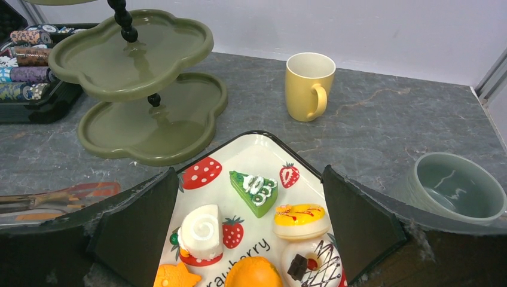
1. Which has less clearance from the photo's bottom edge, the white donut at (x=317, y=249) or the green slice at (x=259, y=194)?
The white donut
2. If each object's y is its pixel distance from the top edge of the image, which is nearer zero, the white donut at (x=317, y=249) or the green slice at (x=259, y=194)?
The green slice
